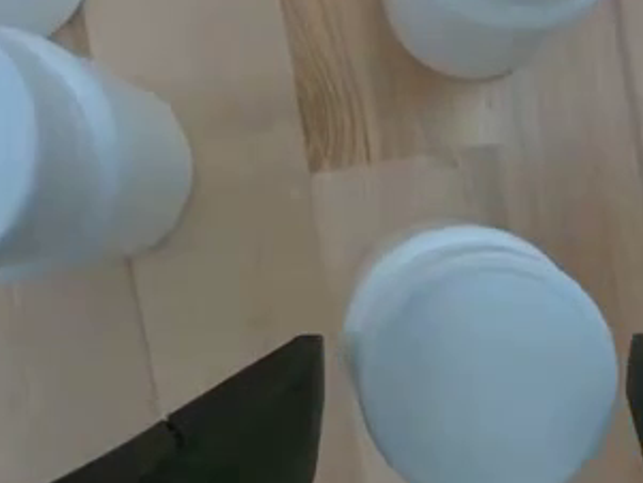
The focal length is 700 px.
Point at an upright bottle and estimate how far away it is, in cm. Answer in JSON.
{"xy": [479, 362], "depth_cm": 9.3}
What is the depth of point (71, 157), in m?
0.097
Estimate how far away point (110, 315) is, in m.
0.158
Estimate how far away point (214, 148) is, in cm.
15.8
